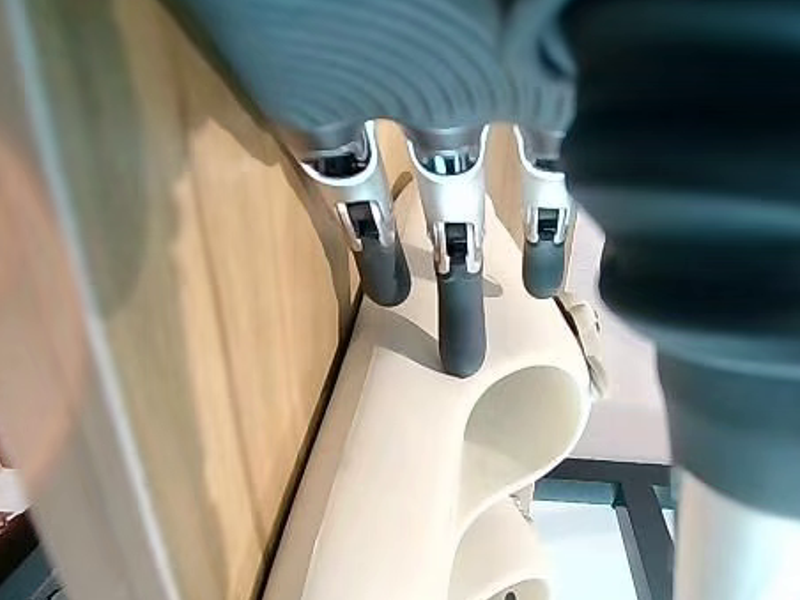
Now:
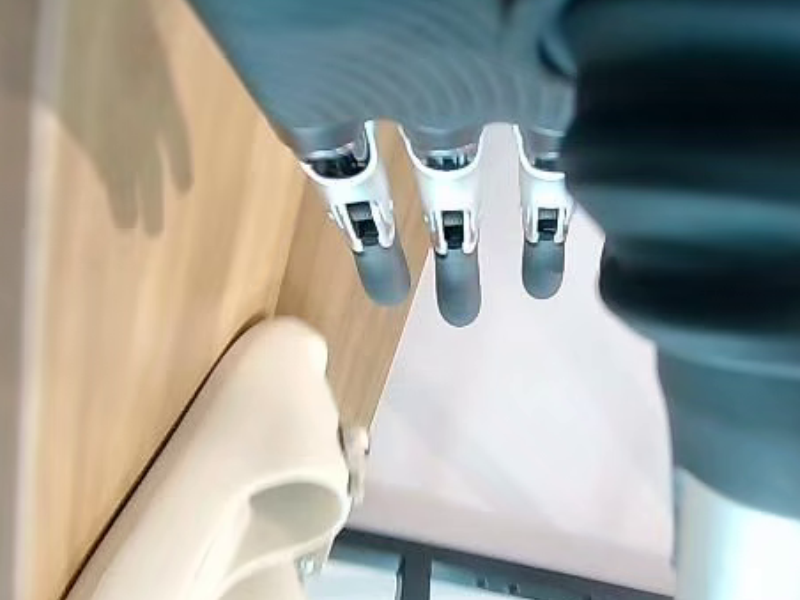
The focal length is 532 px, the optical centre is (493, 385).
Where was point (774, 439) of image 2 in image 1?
on the gripper
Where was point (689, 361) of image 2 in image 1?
on the gripper
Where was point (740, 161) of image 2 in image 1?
on the gripper
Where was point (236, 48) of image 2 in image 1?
on the gripper
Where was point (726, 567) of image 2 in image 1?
on the gripper
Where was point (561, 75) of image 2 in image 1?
on the gripper
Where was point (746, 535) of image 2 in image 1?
on the gripper
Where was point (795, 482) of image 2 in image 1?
on the gripper
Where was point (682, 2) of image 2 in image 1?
on the gripper
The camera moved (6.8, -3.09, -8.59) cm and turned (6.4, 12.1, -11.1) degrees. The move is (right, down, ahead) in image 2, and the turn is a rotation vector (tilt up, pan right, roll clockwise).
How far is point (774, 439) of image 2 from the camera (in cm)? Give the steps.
Same point in image 1: it moves with the camera, so can't triangulate
Depth by eye ~ 6.1 cm
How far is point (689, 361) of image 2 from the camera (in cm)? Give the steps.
Same point in image 1: it moves with the camera, so can't triangulate
Depth by eye ~ 6.3 cm
